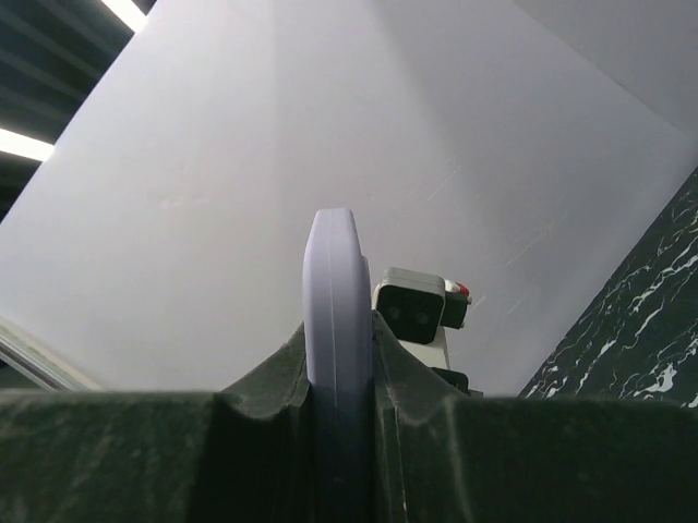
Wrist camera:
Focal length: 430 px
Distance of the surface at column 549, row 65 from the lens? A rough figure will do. 76 centimeters, roughly.
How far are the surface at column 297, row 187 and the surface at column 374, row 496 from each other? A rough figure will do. It's about 73 centimeters.
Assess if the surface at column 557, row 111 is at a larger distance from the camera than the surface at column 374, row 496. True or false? true
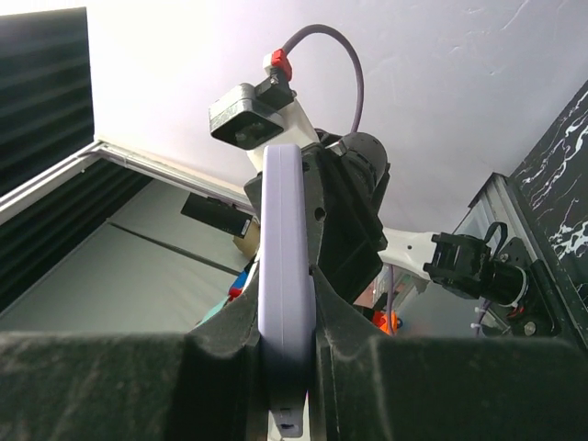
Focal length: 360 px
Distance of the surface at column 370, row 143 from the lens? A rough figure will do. 34 centimeters, roughly.
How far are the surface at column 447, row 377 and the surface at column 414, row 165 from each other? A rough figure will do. It's about 81 centimeters.
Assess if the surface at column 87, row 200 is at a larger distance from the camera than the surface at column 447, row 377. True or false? true
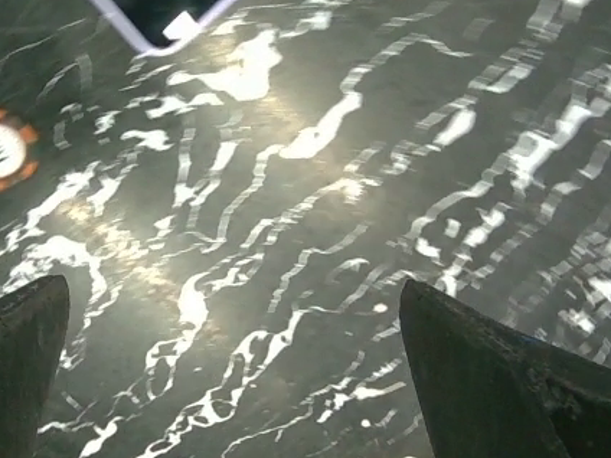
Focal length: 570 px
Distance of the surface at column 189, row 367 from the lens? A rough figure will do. 34 centimeters, roughly.
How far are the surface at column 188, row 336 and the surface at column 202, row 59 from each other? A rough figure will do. It's about 16 centimeters.
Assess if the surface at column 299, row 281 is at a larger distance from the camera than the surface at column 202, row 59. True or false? true
